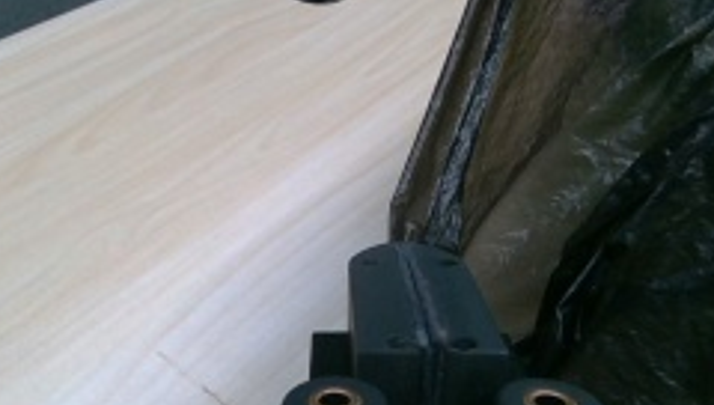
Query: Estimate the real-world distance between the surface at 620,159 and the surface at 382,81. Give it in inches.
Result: 11.0 in
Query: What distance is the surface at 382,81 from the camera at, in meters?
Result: 0.419 m
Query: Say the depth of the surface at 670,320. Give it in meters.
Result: 0.136 m
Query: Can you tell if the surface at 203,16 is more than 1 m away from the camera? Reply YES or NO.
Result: NO
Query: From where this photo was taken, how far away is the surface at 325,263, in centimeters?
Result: 31.0 cm
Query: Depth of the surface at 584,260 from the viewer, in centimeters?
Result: 15.6 cm
